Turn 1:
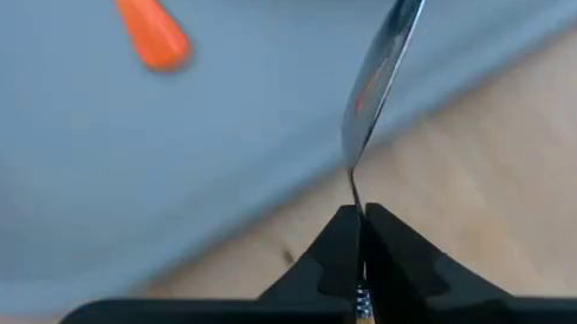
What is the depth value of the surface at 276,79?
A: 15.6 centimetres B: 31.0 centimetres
A: 15.6 centimetres
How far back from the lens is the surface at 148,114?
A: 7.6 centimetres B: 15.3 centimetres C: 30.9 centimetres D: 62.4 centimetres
B: 15.3 centimetres
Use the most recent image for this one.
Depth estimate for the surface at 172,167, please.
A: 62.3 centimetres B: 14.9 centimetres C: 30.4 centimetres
B: 14.9 centimetres
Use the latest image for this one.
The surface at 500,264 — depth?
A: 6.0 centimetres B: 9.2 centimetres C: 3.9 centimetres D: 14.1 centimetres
D: 14.1 centimetres
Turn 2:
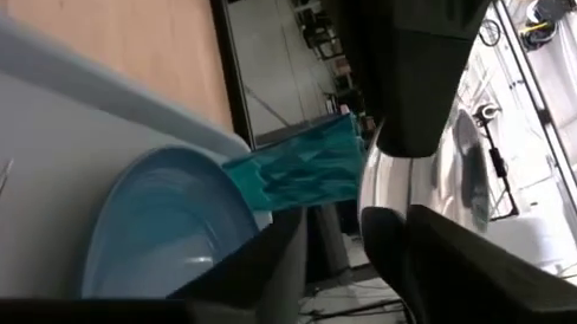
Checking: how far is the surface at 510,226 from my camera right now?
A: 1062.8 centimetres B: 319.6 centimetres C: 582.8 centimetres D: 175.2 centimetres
B: 319.6 centimetres
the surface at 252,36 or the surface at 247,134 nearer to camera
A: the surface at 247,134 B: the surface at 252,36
A: the surface at 247,134
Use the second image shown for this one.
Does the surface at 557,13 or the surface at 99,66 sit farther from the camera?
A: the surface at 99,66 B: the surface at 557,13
B: the surface at 557,13
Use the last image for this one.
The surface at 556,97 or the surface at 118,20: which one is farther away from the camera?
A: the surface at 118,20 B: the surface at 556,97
B: the surface at 556,97
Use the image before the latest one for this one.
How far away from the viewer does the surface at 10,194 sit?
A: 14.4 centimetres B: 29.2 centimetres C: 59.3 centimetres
A: 14.4 centimetres
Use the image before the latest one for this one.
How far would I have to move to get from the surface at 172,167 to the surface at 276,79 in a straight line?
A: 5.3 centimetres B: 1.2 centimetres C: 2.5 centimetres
A: 5.3 centimetres
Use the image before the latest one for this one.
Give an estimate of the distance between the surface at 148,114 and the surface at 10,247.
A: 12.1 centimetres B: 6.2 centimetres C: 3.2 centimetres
B: 6.2 centimetres
